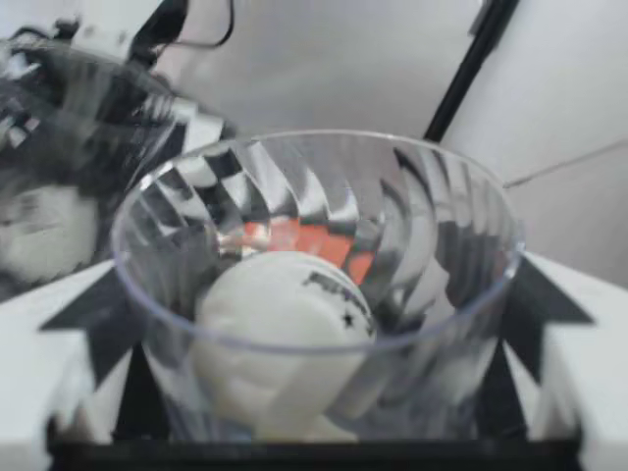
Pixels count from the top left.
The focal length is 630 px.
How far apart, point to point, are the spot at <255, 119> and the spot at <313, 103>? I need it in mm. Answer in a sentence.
A string stretched from the spot at <255, 119> to the spot at <313, 103> would measure 97 mm.
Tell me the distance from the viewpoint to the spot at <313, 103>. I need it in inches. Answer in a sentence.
Along the camera's viewing axis, the spot at <313, 103> is 37.3 in out.
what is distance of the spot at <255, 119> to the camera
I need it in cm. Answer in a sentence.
The estimated depth of the spot at <255, 119> from the camera is 97.6 cm.
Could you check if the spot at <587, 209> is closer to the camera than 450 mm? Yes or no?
No
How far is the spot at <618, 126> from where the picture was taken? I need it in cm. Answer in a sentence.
The spot at <618, 126> is at a depth of 70.4 cm.
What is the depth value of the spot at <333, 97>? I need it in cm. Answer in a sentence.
Along the camera's viewing axis, the spot at <333, 97> is 93.6 cm out.
